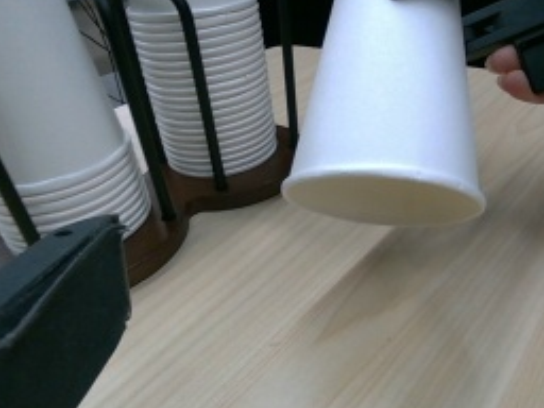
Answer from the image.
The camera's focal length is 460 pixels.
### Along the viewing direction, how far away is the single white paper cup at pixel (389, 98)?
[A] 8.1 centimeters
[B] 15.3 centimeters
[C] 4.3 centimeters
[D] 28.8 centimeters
B

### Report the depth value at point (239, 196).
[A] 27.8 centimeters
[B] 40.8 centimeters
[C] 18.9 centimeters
A

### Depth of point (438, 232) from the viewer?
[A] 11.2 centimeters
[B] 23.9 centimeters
B

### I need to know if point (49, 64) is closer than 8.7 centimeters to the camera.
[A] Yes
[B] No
B

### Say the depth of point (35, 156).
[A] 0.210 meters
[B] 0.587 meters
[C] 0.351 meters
A

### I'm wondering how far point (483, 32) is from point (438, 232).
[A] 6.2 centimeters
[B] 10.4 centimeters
B

